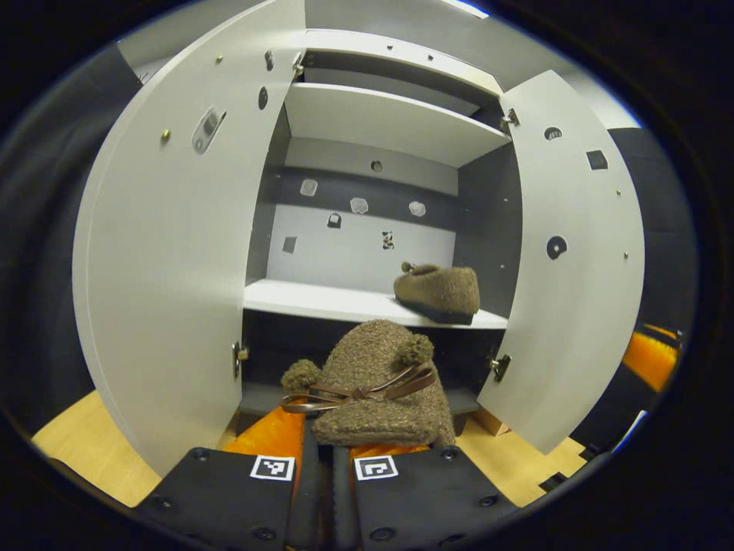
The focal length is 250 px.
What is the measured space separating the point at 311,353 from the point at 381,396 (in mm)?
563

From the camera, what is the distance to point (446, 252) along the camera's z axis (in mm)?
662

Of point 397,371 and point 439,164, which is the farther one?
point 439,164

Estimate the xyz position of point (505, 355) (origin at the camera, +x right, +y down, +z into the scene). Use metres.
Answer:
(0.283, 0.175, 0.411)

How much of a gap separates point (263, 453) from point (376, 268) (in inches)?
23.00

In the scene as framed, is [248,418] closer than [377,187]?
Yes

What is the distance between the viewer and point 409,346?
12.3cm

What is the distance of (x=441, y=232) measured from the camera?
64.9 centimetres

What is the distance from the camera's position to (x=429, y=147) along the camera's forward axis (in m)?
0.567

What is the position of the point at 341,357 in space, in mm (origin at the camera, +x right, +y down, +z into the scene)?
(-13, 53, 134)

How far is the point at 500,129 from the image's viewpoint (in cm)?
44.2

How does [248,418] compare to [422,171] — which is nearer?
[248,418]

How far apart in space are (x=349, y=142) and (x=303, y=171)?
0.522 ft

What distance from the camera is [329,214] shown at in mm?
589

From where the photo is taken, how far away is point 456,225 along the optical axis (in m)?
0.654

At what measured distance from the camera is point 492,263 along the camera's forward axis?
513mm

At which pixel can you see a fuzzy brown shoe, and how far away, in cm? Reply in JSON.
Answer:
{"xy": [376, 386], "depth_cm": 10.5}

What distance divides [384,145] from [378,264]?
374mm

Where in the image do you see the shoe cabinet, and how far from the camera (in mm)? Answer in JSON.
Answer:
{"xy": [394, 122], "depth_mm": 471}
